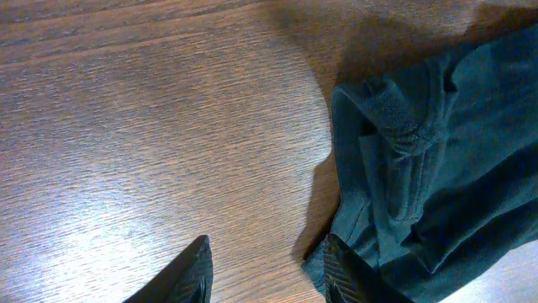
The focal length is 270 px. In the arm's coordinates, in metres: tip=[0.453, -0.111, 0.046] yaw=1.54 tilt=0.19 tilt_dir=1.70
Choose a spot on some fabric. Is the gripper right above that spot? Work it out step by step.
Fabric: at (435, 122)
Spot straight below the gripper: (248, 173)
Offset right in the image ≈ 0.077 m
Offset up in the image ≈ 0.035 m
Image right, in the arm's axes = (cos(yaw), sin(yaw)) = (cos(1.54), sin(1.54)) = (0.031, 1.000)
Image up, in the arm's axes = (-sin(yaw), cos(yaw)) = (-1.000, 0.031)
Move = offset right × image right + offset up × image up = 0.077 × (0.031, 1.000) + 0.035 × (-1.000, 0.031) = (-0.033, 0.078) m
Goal = tip + move = (0.453, -0.111) + (-0.033, 0.078) = (0.420, -0.033) m
Length of the move = √((-0.033)² + 0.078²) = 0.085 m
Lined up (within 0.02 m)? 0.085 ≥ 0.02, so no
